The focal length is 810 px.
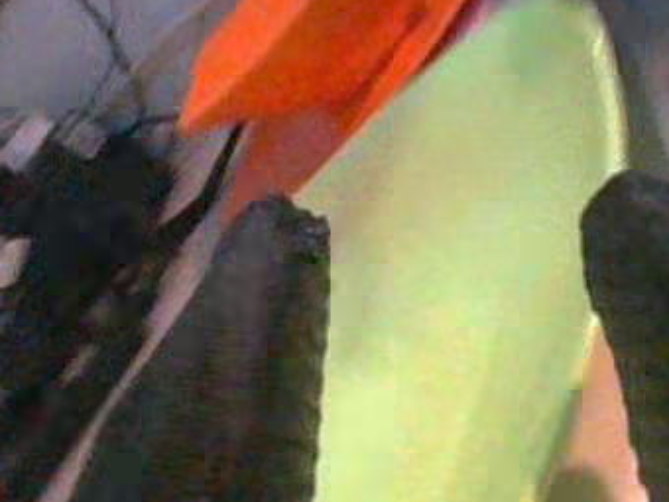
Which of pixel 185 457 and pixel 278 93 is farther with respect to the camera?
pixel 278 93

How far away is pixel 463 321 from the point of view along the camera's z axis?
0.652ft

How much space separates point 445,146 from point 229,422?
0.191 metres

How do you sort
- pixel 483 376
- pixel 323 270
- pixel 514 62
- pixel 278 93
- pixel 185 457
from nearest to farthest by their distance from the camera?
pixel 185 457
pixel 323 270
pixel 483 376
pixel 514 62
pixel 278 93

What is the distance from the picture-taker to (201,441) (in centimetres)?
6.4

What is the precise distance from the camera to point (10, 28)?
65.9 centimetres

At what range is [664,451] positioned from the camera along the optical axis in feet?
0.245

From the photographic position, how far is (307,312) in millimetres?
83

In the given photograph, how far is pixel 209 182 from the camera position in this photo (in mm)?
529

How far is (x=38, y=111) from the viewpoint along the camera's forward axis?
2.349 ft

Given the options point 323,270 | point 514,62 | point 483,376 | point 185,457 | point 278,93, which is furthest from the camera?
point 278,93

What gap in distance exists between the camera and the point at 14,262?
0.632 meters

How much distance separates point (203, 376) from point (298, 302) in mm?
16

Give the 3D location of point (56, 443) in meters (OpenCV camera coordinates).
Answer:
(-0.163, 0.113, 0.496)

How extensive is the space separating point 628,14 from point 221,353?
181 millimetres

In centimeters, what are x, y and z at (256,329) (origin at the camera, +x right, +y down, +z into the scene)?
(-0.7, 0.7, 7.4)

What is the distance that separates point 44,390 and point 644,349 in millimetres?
474

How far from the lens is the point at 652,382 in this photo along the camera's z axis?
0.254ft

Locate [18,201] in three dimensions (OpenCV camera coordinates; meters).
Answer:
(-0.244, -0.039, 0.636)

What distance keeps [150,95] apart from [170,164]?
0.065m

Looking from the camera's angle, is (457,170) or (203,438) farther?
(457,170)

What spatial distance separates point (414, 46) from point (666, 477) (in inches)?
11.07

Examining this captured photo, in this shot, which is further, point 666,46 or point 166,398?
point 666,46
